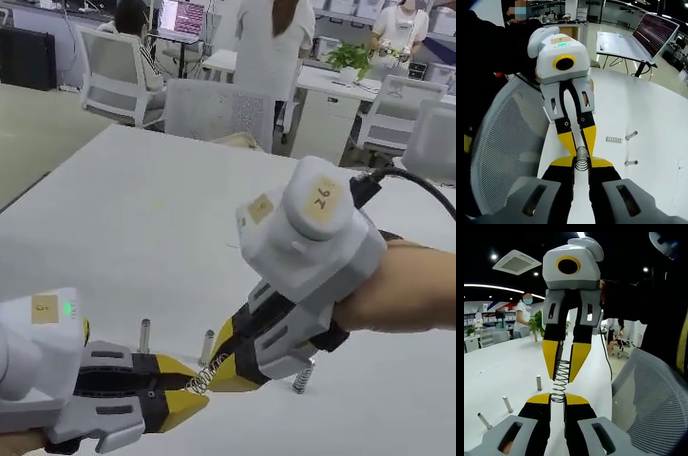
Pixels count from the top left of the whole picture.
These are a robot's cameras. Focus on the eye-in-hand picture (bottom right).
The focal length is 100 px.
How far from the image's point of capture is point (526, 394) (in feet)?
0.865

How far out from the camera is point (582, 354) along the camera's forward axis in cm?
10.9

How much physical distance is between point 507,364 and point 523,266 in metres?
2.583

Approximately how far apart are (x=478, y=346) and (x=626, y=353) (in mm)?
4685

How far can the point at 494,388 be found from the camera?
0.808 feet

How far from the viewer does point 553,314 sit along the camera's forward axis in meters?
0.126

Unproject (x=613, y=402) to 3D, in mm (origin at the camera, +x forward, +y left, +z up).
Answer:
(286, -143, -198)

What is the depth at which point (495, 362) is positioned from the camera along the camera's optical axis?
0.446 meters

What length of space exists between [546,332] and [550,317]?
0.022 m

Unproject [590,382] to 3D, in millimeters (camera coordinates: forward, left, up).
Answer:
(369, -60, -153)

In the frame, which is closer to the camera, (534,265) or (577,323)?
(577,323)

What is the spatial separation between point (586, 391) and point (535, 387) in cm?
18.1

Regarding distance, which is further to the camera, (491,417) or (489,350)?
(489,350)

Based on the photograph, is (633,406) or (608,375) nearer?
(633,406)

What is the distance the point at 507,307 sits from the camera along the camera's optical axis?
15.077 feet

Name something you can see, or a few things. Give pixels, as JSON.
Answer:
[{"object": "spring", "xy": [557, 393]}]

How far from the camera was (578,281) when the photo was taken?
0.114 m

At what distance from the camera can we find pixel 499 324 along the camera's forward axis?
303.3cm
